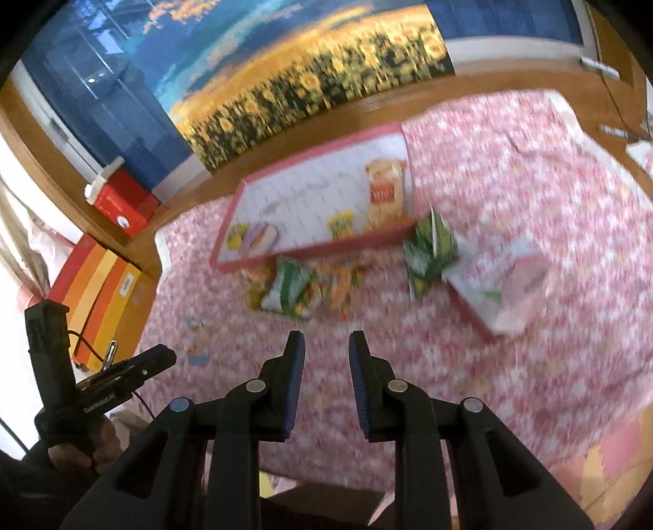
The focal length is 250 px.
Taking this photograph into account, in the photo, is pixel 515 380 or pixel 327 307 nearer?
pixel 515 380

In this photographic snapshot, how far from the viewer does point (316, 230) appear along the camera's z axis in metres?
0.30

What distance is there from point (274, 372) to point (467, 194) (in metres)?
0.24

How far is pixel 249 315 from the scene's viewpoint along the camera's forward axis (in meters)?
0.28

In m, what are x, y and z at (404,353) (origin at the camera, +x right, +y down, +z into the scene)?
(0.058, 0.060, 0.174)

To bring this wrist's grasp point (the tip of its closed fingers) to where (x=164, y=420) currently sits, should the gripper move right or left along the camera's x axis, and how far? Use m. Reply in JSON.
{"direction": "left", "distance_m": 0.052}

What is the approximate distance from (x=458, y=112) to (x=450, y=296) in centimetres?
26.2

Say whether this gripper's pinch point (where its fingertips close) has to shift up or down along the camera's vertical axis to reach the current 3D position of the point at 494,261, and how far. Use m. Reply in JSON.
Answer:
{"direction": "up", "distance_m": 0.045}

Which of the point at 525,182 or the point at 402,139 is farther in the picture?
the point at 402,139

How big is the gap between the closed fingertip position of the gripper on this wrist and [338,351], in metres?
0.08

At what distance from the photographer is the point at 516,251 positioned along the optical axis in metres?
0.14

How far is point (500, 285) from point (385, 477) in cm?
15.1

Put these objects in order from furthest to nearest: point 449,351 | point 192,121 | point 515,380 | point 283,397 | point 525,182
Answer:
point 192,121 > point 525,182 > point 449,351 > point 515,380 > point 283,397

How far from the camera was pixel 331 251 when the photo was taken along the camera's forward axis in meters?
0.26

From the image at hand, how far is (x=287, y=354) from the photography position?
0.326 ft

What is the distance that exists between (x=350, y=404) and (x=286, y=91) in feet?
1.40

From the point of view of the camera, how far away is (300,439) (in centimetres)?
16.4

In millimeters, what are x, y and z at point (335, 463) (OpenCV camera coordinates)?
(6, 137, 143)

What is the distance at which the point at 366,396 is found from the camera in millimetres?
77

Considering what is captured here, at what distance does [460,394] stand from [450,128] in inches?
12.35

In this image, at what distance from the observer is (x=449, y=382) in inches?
5.76

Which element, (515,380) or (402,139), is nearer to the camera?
(515,380)

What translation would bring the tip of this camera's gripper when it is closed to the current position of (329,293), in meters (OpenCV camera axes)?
(0.001, -0.019, 0.087)

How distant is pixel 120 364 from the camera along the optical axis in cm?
19.1

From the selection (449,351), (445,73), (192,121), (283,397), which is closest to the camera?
(283,397)

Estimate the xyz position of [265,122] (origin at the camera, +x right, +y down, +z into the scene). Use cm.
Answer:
(-10.7, -26.0, 36.8)

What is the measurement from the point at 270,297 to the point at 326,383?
101 mm
